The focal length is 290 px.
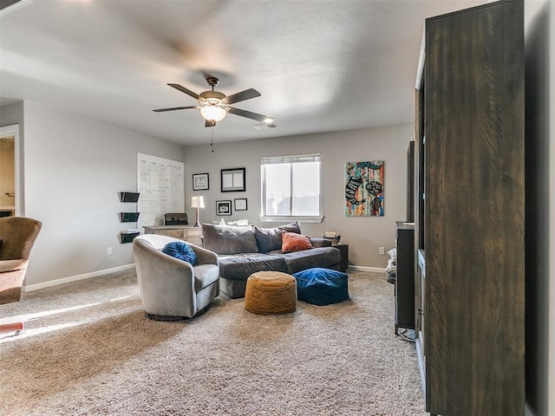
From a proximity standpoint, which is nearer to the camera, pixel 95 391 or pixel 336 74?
pixel 95 391

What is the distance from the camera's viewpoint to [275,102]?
385 cm

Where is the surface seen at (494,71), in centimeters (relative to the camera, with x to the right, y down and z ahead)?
(93, -59, 125)

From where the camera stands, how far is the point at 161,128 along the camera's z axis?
515 centimetres

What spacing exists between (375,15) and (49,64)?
2.98 m

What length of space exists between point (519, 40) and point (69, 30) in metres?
2.89

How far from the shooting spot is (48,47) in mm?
2496

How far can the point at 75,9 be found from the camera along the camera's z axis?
2.00 m

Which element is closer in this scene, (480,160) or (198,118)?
(480,160)

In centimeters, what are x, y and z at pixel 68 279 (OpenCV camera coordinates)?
(-308, 106, 431)

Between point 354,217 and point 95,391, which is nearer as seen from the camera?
point 95,391

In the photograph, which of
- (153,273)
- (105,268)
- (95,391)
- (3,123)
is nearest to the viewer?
(95,391)

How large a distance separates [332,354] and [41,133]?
15.0 feet

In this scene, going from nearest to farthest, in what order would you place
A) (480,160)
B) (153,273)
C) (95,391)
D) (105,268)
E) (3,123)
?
(480,160), (95,391), (153,273), (3,123), (105,268)

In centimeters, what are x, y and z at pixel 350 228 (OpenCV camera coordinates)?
(132, 37, 524)

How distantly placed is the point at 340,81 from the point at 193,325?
2915 millimetres

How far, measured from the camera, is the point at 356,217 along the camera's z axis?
5195 millimetres

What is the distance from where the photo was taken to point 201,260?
3541 millimetres

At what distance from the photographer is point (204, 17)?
2072 millimetres

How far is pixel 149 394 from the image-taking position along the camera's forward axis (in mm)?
1708

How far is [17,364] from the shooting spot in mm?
2041

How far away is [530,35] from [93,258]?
5.54m

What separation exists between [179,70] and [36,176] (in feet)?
8.64
